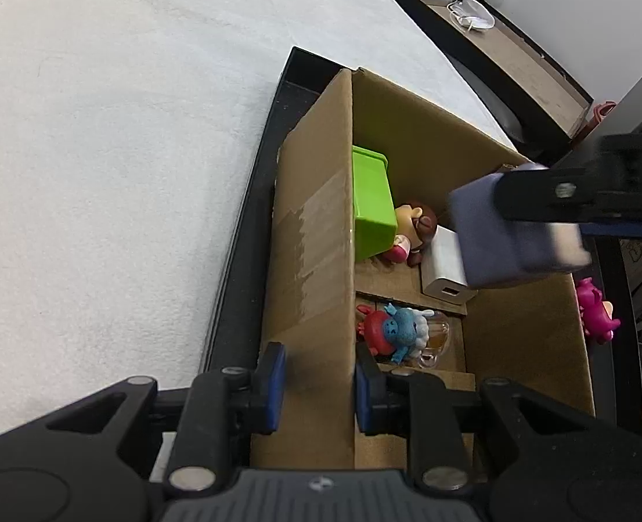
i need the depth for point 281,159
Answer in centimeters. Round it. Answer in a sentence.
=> Point 281,159 is at a depth of 25 cm.
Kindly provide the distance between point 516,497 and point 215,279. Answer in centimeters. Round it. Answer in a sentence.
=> Point 516,497 and point 215,279 are 20 cm apart.
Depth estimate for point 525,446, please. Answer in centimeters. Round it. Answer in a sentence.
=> Relative to the camera, point 525,446 sits at a depth of 6 cm.
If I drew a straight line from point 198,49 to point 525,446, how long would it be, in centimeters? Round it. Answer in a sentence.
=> The direct distance between point 198,49 and point 525,446 works out to 35 cm.
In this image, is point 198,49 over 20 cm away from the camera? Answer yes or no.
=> Yes.
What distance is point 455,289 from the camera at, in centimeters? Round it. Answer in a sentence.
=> From the lens, point 455,289 is about 27 cm away.
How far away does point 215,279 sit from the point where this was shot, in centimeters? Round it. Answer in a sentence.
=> In this image, the depth of point 215,279 is roughly 23 cm.
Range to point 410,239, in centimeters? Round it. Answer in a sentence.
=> The z-distance from the camera to point 410,239 is 26 cm.
